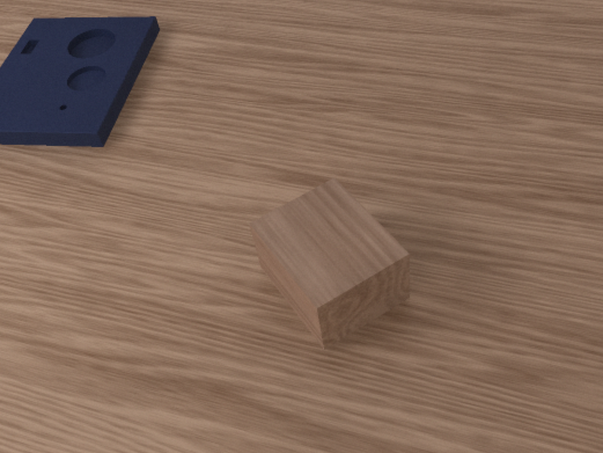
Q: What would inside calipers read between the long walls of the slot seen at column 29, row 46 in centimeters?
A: 0.8
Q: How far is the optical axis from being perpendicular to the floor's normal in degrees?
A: 49
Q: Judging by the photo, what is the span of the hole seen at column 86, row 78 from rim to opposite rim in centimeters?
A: 2.7
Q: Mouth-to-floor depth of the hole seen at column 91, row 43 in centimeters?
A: 0.6
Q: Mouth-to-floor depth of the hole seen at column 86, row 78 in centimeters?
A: 0.4
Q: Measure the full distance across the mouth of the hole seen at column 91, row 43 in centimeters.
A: 3.5
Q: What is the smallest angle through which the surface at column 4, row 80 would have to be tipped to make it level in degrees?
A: 0
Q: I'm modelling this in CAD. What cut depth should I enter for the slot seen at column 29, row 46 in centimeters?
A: 0.4
